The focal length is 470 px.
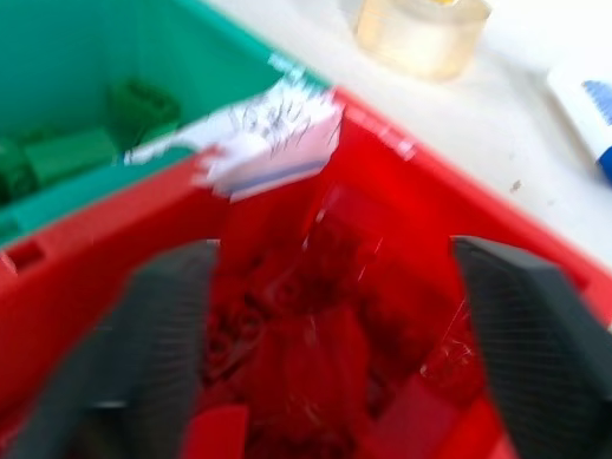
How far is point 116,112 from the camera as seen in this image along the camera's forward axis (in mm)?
251

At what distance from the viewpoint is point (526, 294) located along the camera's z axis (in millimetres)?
72

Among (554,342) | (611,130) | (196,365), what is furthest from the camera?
(611,130)

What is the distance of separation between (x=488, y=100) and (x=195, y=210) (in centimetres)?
32.6

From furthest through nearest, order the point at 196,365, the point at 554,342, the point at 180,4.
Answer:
the point at 180,4
the point at 196,365
the point at 554,342

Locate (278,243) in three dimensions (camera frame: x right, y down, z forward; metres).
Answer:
(-0.012, 0.006, 0.198)

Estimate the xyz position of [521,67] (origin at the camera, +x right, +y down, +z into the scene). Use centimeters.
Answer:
(20.9, -15.7, 44.1)

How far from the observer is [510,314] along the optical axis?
0.07 meters

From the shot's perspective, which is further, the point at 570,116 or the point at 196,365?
the point at 570,116

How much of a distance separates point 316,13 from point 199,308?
412 millimetres

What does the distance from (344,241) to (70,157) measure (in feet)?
0.42

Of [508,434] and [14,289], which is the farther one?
[14,289]

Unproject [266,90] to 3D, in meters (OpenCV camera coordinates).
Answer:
(-0.018, -0.063, 0.210)

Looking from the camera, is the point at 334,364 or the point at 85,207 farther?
the point at 334,364

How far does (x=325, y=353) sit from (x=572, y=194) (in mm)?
238

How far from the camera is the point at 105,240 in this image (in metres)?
0.12

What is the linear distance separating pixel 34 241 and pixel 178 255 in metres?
0.04

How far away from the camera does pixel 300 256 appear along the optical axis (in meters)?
0.20

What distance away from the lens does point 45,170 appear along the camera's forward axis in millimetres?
203

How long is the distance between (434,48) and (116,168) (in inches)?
12.08

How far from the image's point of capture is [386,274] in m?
0.19

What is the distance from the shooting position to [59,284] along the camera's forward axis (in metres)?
0.11

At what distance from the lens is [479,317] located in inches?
3.48
